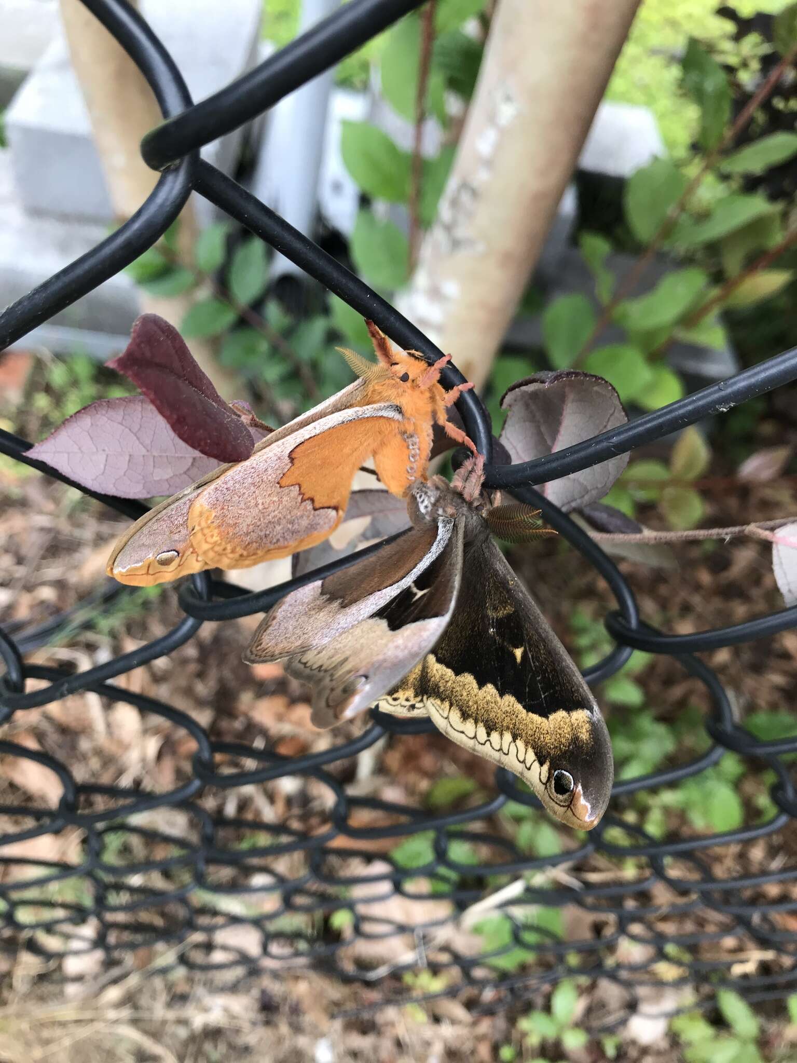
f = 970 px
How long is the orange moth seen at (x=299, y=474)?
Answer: 53 millimeters.
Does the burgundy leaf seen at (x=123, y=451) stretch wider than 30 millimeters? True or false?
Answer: False.
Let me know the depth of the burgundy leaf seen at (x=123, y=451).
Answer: 128 millimeters.
